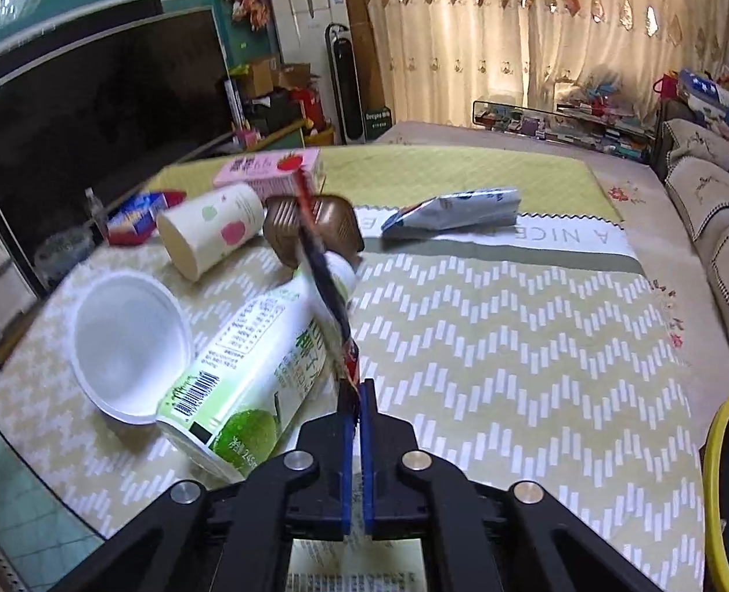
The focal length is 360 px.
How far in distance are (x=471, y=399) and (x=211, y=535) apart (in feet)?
0.53

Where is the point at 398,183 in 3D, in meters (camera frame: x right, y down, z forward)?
(0.037, -0.122, 0.374)

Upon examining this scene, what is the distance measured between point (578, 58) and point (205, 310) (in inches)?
111.86

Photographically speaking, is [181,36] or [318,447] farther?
[181,36]

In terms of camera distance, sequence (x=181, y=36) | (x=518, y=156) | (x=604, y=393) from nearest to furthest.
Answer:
(x=604, y=393), (x=518, y=156), (x=181, y=36)

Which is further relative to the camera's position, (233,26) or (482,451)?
(233,26)

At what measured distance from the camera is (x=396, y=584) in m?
0.10

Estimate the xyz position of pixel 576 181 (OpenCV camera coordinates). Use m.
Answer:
(0.235, -0.127, 0.331)

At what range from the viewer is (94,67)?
3.317ft

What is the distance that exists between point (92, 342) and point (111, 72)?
5.798 feet

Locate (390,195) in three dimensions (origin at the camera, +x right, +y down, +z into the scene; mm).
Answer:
(27, -105, 363)

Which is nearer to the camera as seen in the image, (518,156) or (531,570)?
(531,570)

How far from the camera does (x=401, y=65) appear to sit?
2362mm

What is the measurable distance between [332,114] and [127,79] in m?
1.45

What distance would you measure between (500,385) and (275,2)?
2725 mm

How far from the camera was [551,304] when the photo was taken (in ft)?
0.76

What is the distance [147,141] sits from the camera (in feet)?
4.77

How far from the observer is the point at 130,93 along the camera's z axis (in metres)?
1.25

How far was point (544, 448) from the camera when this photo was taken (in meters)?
0.16

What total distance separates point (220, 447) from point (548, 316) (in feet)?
0.71

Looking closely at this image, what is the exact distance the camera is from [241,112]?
1.81 metres

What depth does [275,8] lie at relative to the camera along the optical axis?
1830 mm

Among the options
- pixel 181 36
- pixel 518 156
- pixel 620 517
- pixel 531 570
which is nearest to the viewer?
pixel 531 570
